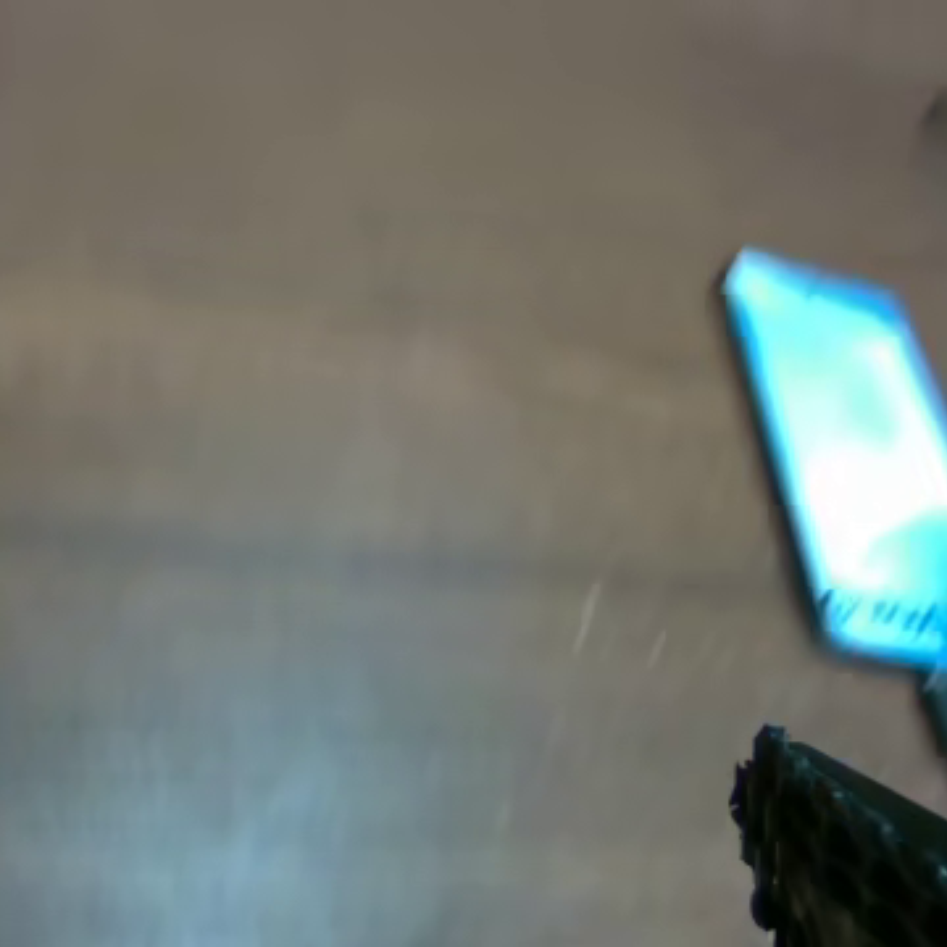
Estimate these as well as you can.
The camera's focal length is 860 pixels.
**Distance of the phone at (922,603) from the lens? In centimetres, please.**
About 24 cm from the camera.

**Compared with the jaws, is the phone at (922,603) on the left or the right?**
From what I can see, right.

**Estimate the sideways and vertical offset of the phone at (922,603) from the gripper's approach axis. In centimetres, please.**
It's 16 cm to the right and 7 cm down.

